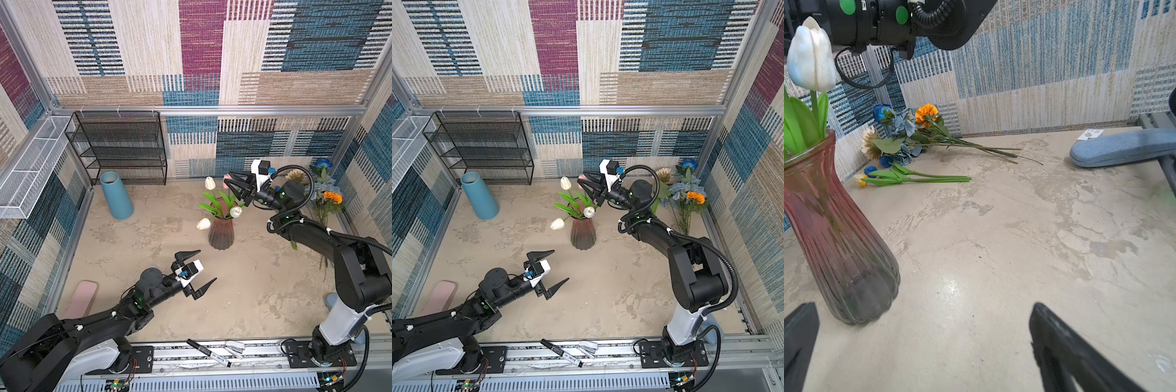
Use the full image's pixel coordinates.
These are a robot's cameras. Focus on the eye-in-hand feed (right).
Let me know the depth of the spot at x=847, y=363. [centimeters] The camera is 23 cm from the spot at x=847, y=363.
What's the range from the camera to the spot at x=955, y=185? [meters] The depth is 0.49 m.
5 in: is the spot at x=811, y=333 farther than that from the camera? no
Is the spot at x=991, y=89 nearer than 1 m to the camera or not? yes
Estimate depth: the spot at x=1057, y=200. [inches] About 16 in.
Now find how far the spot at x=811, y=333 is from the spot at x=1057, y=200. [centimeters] Around 39 cm, point to point.
